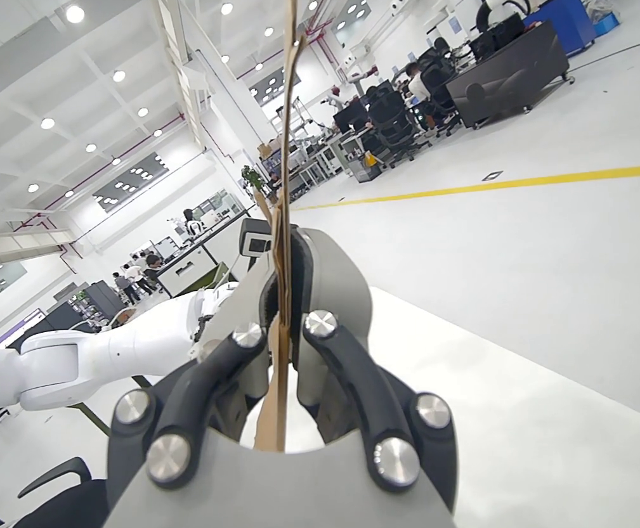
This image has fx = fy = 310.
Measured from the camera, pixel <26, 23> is 271.8 centimeters away.
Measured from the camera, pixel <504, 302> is 119.2 centimeters away.
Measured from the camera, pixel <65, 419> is 287.7 centimeters away.
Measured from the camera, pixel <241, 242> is 31.8 centimeters away.
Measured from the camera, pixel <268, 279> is 10.4 centimeters away.
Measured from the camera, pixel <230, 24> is 451.2 centimeters away.
